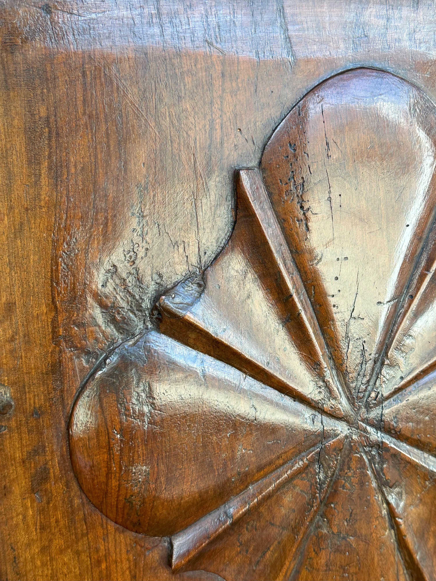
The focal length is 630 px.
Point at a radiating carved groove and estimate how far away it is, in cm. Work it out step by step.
Location: (291, 270)
Opposite edges: (247, 171), (354, 423)
Span in pixels = sqrt((354 - 247)^2 + (423 - 171)^2) = 274 px
Actual span ≈ 11.7 cm
Depth = focal length * actual span / span in pixels = 630 * 11.7 / 274 = 26.9 cm
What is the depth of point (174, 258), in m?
0.27
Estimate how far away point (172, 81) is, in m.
0.27
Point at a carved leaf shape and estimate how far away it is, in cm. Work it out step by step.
Location: (179, 434)
Opposite edges: (69, 445), (337, 422)
Span in pixels = sqrt((337 - 69)^2 + (445 - 422)^2) = 269 px
Actual span ≈ 11.1 cm
Depth = focal length * actual span / span in pixels = 630 * 11.1 / 269 = 26.0 cm
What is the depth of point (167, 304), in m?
0.26
